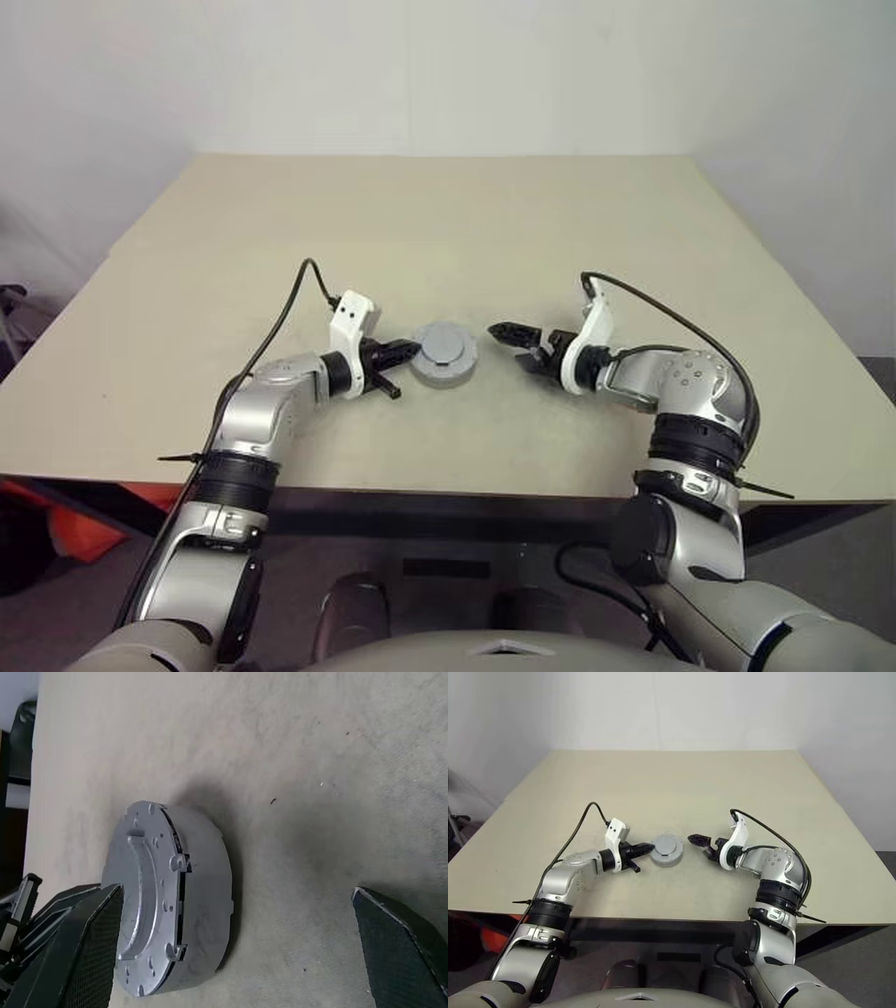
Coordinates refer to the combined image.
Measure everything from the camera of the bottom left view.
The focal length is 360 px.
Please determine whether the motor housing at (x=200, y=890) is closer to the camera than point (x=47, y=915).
yes
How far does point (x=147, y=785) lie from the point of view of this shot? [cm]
22.1
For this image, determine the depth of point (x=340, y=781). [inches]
4.4
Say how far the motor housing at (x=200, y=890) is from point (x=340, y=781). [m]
0.059
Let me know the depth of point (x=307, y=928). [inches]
4.6
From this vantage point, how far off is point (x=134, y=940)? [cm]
13.9
